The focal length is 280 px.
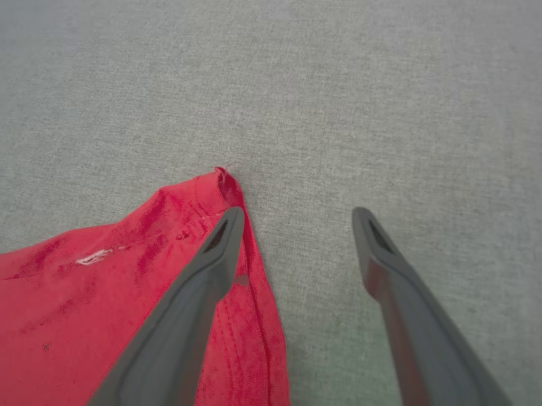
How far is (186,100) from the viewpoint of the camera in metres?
0.189

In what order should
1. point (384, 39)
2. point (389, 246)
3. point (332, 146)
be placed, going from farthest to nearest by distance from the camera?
point (384, 39)
point (332, 146)
point (389, 246)

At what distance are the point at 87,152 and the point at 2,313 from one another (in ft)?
0.334

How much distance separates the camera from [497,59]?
0.163 meters

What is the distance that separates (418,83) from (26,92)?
0.289 metres

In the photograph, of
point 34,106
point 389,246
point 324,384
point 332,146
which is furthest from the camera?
point 34,106

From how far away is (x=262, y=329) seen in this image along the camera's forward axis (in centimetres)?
12.8

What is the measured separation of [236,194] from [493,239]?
0.133 m

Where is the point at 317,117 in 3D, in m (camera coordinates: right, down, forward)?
(0.028, -0.053, 0.167)

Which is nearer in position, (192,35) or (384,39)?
(384,39)

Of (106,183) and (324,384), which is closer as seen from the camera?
(324,384)

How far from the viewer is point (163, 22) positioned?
0.765ft

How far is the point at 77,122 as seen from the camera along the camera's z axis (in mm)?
199

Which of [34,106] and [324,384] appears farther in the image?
[34,106]

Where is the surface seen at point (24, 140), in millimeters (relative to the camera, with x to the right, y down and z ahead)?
(-172, -44, 201)

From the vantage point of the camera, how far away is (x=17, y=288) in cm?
15.8

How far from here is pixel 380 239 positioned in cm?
8.7

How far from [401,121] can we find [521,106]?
0.074m

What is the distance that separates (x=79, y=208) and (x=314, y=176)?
139 mm

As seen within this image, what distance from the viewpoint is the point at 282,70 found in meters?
0.186

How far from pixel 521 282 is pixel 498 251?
0.66 inches

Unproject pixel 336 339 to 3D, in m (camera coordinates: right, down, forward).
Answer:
(0.030, 0.062, 0.123)

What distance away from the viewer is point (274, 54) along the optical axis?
194 millimetres
